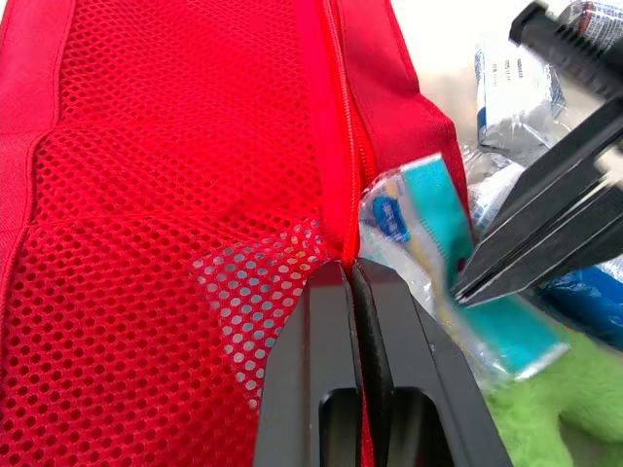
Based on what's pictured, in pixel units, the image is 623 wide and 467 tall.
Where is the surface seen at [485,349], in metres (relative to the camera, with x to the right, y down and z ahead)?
(0.049, 0.033, 0.108)

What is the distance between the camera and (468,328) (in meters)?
0.108

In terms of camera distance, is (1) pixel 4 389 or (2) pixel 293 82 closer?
(1) pixel 4 389

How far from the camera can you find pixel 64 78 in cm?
14.4

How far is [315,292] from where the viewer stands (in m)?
0.075

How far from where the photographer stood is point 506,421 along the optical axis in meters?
0.104

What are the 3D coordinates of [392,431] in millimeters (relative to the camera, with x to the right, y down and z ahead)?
(13, 31, 60)

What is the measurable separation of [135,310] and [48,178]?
0.055 meters

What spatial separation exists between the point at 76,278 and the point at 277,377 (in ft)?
0.248

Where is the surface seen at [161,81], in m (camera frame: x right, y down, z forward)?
(-0.059, -0.060, 0.148)

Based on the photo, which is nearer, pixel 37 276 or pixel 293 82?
pixel 37 276

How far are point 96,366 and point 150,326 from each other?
0.051 feet

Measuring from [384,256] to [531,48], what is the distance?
0.091 m

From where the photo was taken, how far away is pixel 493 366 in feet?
0.344

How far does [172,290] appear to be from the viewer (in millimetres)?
107

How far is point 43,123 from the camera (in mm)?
132

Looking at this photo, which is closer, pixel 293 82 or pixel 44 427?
pixel 44 427

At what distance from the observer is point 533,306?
0.390 ft

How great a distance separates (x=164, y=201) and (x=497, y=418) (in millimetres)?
116

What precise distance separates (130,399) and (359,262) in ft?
0.214

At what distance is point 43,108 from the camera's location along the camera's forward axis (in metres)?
0.136
